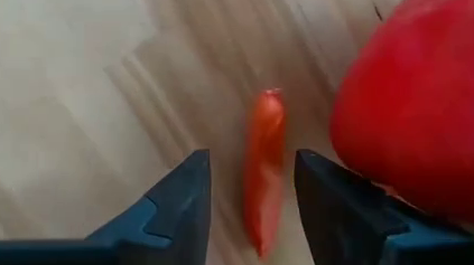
<question>fingertips—the red pepper at (x=465, y=101) distance? Reply in plain English.</question>
<answer>Measured at the fingertips, my distance to the red pepper at (x=465, y=101) is 59 mm.</answer>
<question>Robot: what's my move to the thin orange chilli at (x=261, y=169) in my own frame, on all axes? Reply in plain English.</question>
<answer>The hand-frame displacement from the fingertips to the thin orange chilli at (x=261, y=169) is 1 mm right, 4 mm down and 4 mm forward.</answer>
